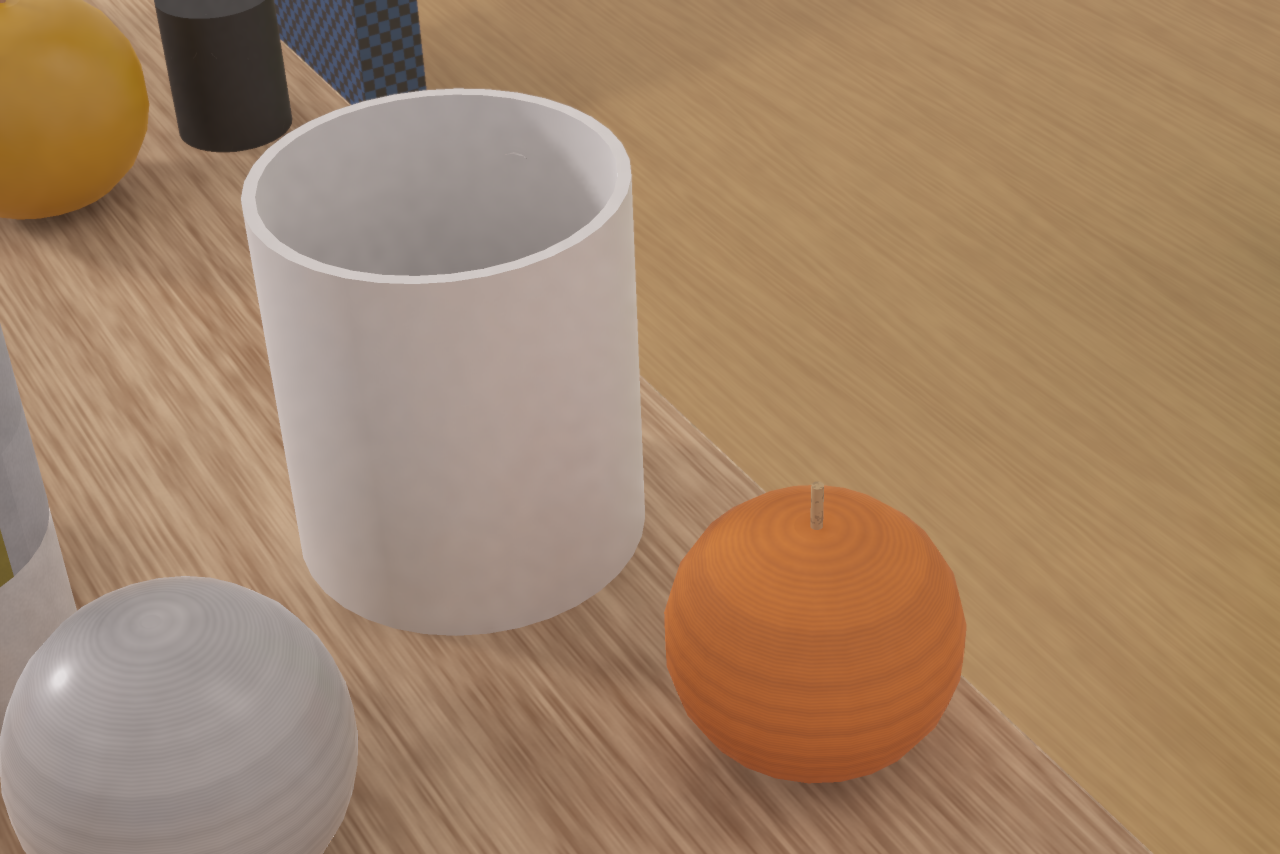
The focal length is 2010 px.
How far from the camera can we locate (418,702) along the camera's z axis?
43.9 centimetres

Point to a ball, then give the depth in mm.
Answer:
[179,728], 352 mm

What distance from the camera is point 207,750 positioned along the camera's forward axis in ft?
1.156

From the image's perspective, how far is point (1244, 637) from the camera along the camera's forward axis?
140.9 centimetres

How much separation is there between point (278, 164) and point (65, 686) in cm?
13.8

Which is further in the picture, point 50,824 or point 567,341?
point 567,341

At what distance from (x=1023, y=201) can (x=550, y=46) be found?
1.916ft

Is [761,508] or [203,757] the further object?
[761,508]

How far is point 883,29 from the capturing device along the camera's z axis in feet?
7.218

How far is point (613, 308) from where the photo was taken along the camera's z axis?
0.430 m

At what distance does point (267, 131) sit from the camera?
0.644m

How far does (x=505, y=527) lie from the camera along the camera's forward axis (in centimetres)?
43.9

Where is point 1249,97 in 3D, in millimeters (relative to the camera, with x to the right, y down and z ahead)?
(622, -336, 2047)

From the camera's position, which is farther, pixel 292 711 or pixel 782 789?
pixel 782 789

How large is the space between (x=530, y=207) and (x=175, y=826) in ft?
0.604

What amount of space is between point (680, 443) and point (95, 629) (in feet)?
0.609

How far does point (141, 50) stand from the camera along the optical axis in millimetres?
704

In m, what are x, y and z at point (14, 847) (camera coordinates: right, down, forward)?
(-0.128, 0.086, 0.409)
